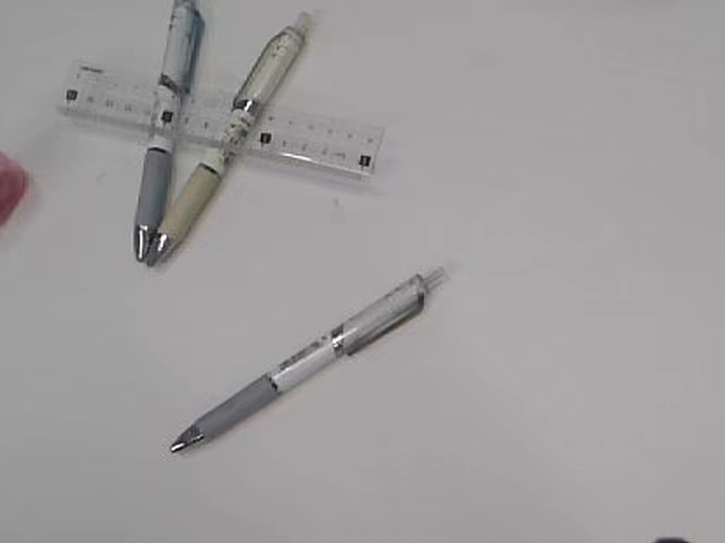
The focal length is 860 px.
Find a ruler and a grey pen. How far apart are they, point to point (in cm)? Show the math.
Ruler: pixel (98, 95), depth ≈ 42.4 cm
Grey pen: pixel (387, 314), depth ≈ 39.8 cm
Offset in the image plane ≈ 18.0 cm
Depth offset = 42.4 - 39.8 = 2.6 cm
Total distance = √(offset in the image plane² + depth offset²) = √(18.0² + 2.6²) = 18.2 cm
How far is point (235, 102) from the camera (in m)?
0.422
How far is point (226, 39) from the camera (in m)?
0.439
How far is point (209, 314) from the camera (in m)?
0.411
